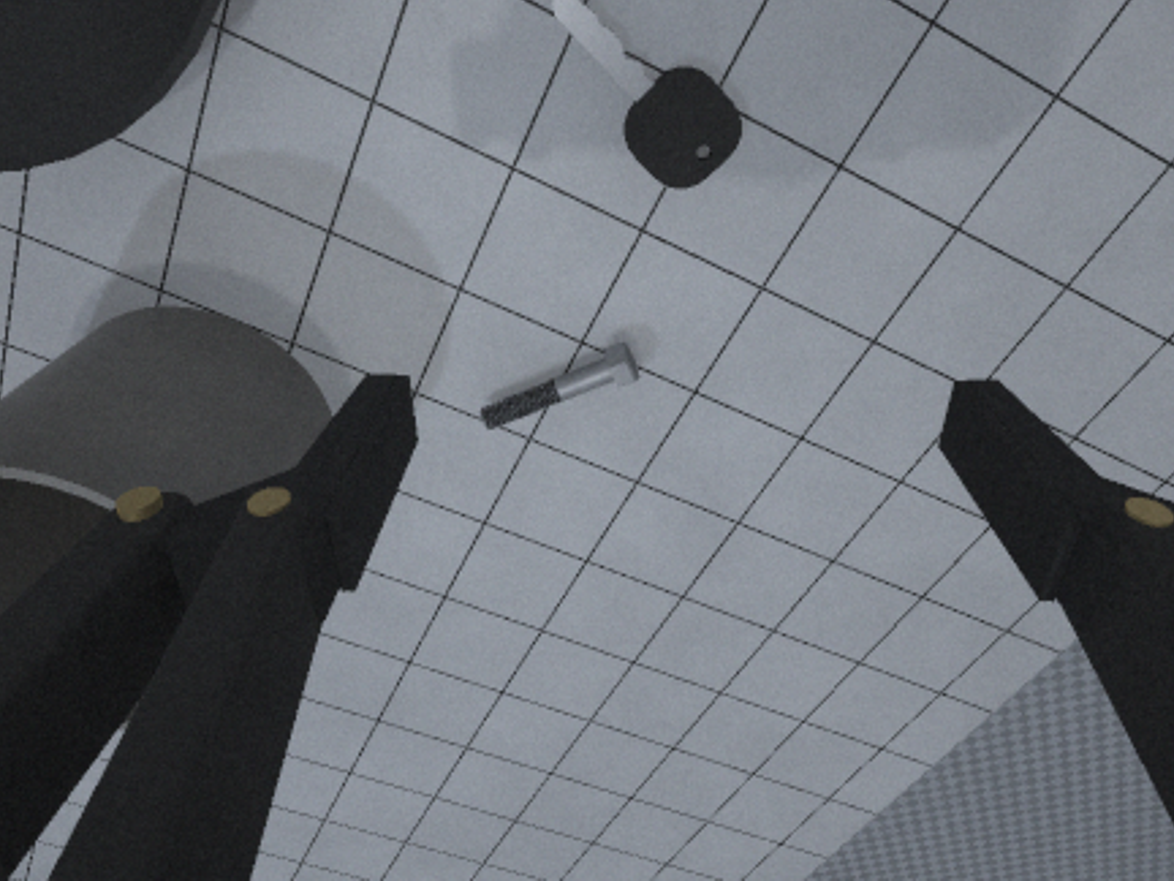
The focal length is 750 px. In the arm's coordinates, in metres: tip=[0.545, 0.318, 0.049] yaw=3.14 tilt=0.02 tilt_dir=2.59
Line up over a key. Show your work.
Key: at (661, 104)
Going straight down, the gripper lands at: (647, 211)
Offset right in the image ~ 0.003 m
Offset up in the image ~ 0.029 m
Image right, in the arm's axes = (cos(yaw), sin(yaw)) = (cos(3.14), sin(3.14)) = (-1.000, 0.002)
Image up, in the arm's axes = (-sin(yaw), cos(yaw)) = (-0.002, -1.000)
Move = offset right * image right + offset up * image up = 0.003 * (-1.000, 0.002) + 0.029 * (-0.002, -1.000) = (-0.003, -0.029) m
New position = tip + move = (0.545, 0.318) + (-0.003, -0.029) = (0.542, 0.289) m
Distance to move = sqrt((-0.003)**2 + (-0.029)**2) = 0.029 m
Lined up before moving (within 0.02 m)? 0.029 >= 0.02, so no
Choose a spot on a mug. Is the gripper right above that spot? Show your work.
Mug: at (96, 441)
Going straight down, the gripper lands at: (647, 211)
Offset right in the image ~ -0.127 m
Offset up in the image ~ -0.033 m
Image right, in the arm's axes = (cos(yaw), sin(yaw)) = (cos(3.14), sin(3.14)) = (-1.000, 0.002)
Image up, in the arm's axes = (-sin(yaw), cos(yaw)) = (-0.002, -1.000)
Move = offset right * image right + offset up * image up = -0.127 * (-1.000, 0.002) + (-0.033) * (-0.002, -1.000) = (0.127, 0.033) m
New position = tip + move = (0.545, 0.318) + (0.127, 0.033) = (0.672, 0.351) m
Distance to move = sqrt(0.127**2 + 0.033**2) = 0.131 m
Lined up (within 0.02 m)? 0.131 >= 0.02, so no
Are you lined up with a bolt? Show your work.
Bolt: at (563, 387)
Going straight down, the gripper lands at: (647, 211)
Offset right in the image ~ -0.025 m
Offset up in the image ~ -0.052 m
Image right, in the arm's axes = (cos(yaw), sin(yaw)) = (cos(3.14), sin(3.14)) = (-1.000, 0.002)
Image up, in the arm's axes = (-sin(yaw), cos(yaw)) = (-0.002, -1.000)
Move = offset right * image right + offset up * image up = -0.025 * (-1.000, 0.002) + (-0.052) * (-0.002, -1.000) = (0.025, 0.052) m
New position = tip + move = (0.545, 0.318) + (0.025, 0.052) = (0.570, 0.370) m
Distance to move = sqrt(0.025**2 + 0.052**2) = 0.058 m
Lined up (within 0.02 m)? 0.058 >= 0.02, so no
